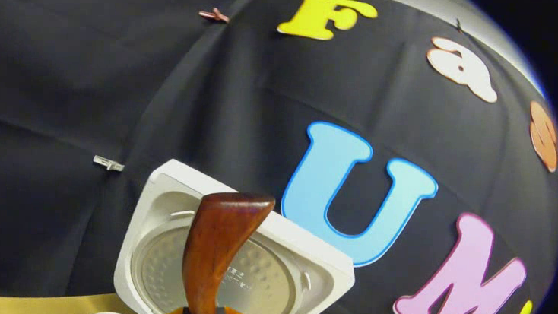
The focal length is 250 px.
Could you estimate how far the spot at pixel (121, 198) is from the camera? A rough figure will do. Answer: 64 cm
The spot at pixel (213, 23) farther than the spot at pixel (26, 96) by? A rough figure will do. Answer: 36 cm
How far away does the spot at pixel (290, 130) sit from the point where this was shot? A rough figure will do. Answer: 64 cm
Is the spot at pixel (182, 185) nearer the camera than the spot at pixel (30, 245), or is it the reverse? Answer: The spot at pixel (182, 185)
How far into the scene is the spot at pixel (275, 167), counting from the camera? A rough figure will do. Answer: 63 cm
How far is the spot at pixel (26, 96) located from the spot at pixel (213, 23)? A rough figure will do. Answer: 73 cm
